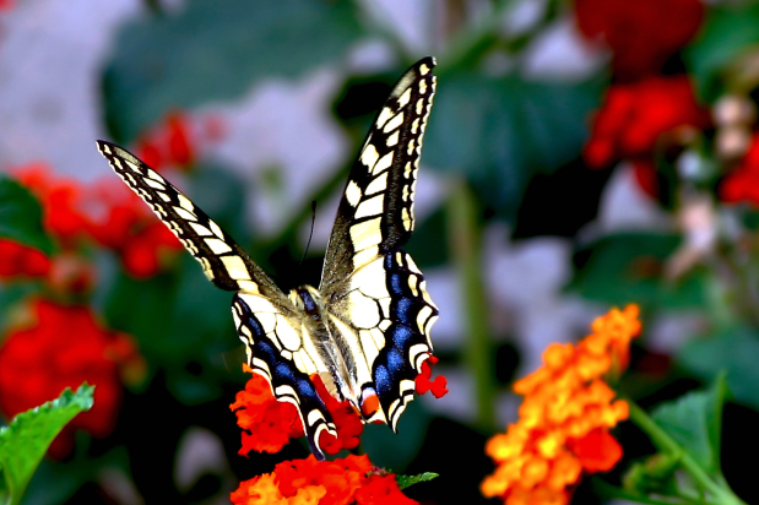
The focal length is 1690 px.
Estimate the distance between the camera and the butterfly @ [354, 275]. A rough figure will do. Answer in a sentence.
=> The scene depth at the butterfly @ [354, 275] is 30cm.
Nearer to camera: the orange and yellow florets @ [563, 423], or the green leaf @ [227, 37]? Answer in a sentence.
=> Of the orange and yellow florets @ [563, 423] and the green leaf @ [227, 37], the shallower in depth is the orange and yellow florets.
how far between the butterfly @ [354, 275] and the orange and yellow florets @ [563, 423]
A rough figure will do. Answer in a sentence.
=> The butterfly @ [354, 275] and the orange and yellow florets @ [563, 423] sit about 6cm from each other.
